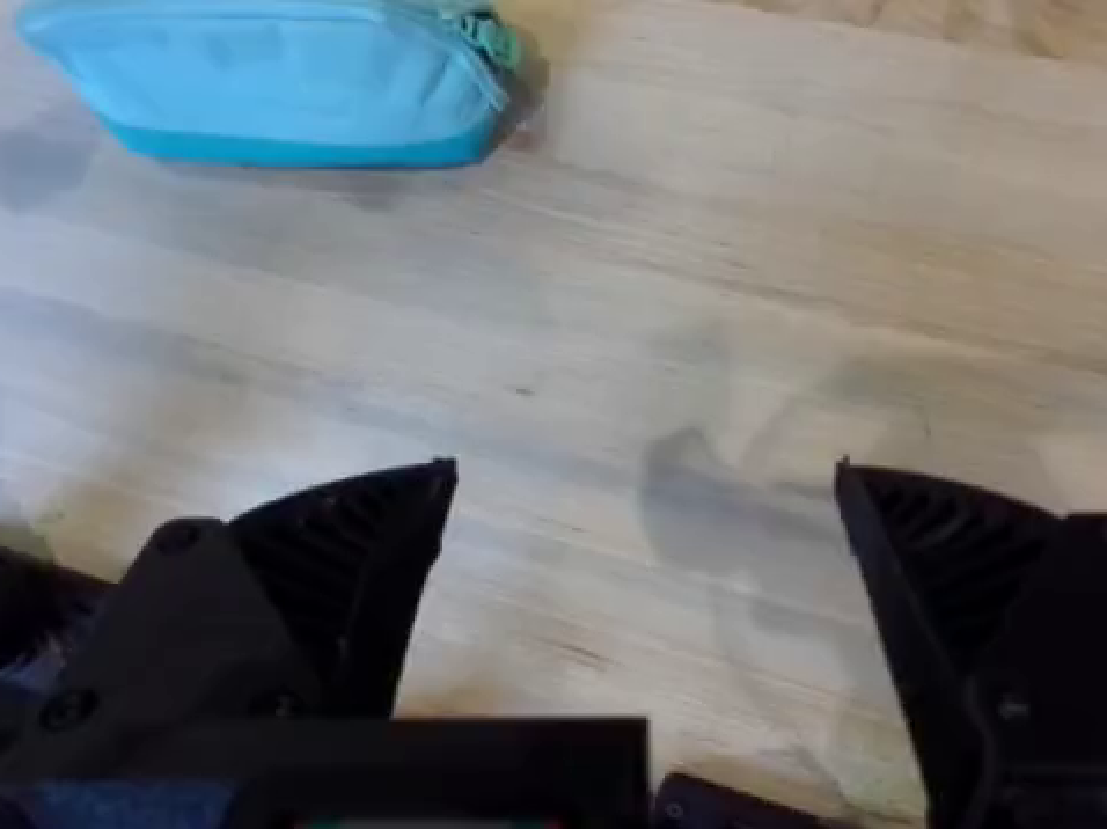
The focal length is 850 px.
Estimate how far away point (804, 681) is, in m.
0.42
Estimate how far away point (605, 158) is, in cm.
43.2
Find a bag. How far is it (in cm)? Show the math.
Position in the image: (267, 84)
Endpoints: (72, 84), (540, 84)
Apparent span = 540 − 72 = 468 px
Physical span ≈ 23.0 cm
Distance from the camera = focal length × physical span ÷ apparent span = 850 × 23.0 ÷ 468 = 41.8 cm
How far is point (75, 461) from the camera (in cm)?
49.3
